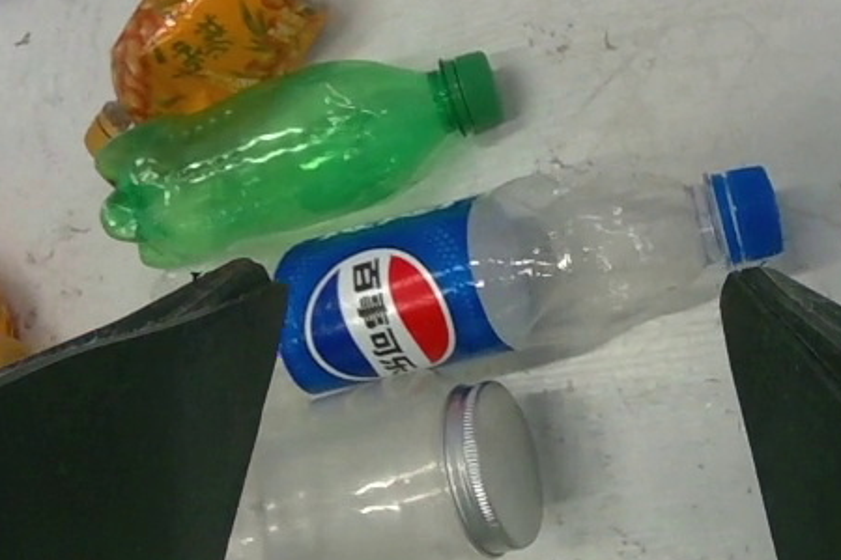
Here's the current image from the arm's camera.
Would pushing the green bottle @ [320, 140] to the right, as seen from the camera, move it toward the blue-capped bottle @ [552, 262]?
yes
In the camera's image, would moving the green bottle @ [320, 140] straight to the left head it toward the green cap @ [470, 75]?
no
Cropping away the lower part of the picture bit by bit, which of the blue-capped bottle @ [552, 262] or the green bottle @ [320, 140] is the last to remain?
the green bottle
